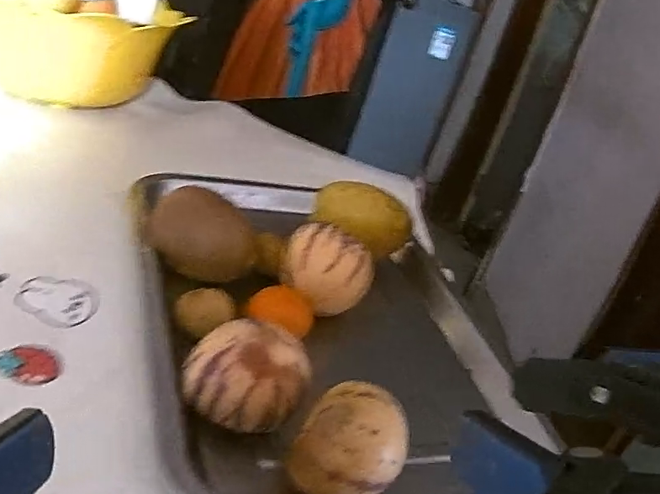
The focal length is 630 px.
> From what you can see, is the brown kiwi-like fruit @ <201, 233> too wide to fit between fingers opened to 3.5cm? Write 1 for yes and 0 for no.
1
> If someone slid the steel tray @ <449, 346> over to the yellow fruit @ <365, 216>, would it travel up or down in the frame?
up
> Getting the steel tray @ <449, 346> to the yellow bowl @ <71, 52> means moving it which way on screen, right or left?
left
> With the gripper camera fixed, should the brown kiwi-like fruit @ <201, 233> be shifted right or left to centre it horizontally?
right
